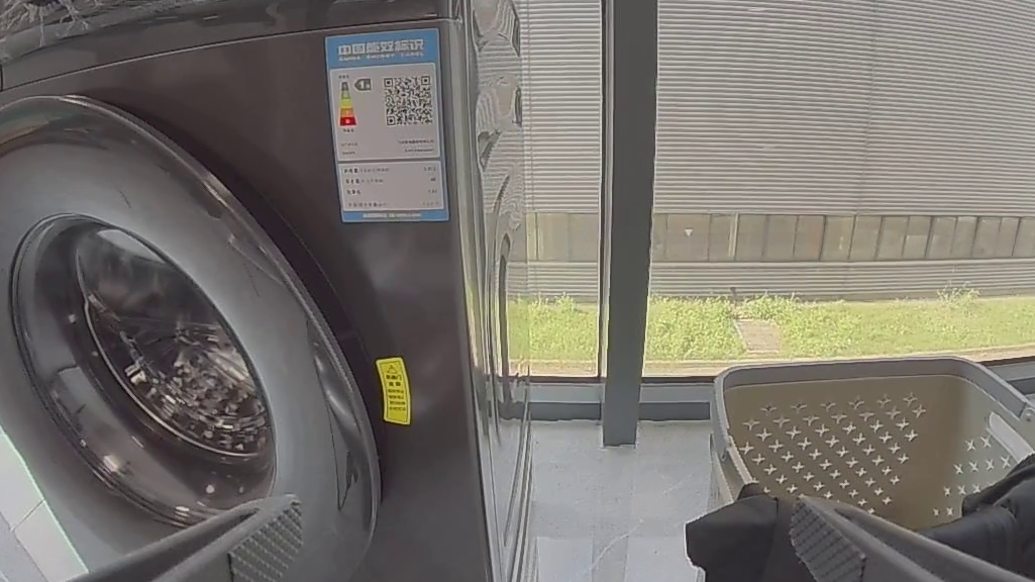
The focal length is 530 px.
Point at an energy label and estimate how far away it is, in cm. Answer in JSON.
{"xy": [387, 139], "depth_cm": 29.4}
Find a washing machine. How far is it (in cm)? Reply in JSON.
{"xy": [219, 118], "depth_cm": 29.5}
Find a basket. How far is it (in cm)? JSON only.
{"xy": [899, 442], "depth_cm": 59.9}
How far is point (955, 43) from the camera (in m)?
0.82
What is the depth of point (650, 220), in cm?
82.6
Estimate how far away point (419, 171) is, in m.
0.30
